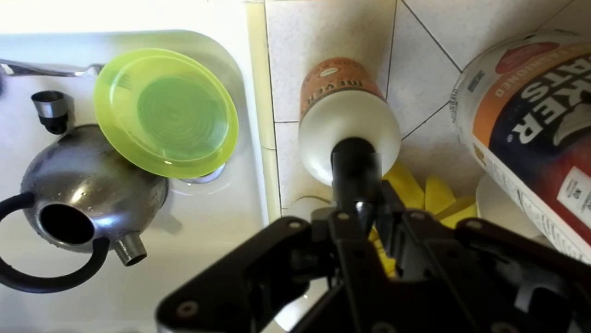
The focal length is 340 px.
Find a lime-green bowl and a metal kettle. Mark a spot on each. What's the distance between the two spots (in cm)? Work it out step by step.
Lime-green bowl: at (165, 107), depth ≈ 45.8 cm
Metal kettle: at (91, 199), depth ≈ 47.1 cm
Difference across the image ≈ 16.5 cm
Depth difference = 47.1 - 45.8 = 1.3 cm
Distance = √(difference across the image² + depth difference²) = √(16.5² + 1.3²) = 16.6 cm
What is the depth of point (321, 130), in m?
0.21
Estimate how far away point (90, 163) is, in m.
0.48
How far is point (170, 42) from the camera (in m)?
0.44
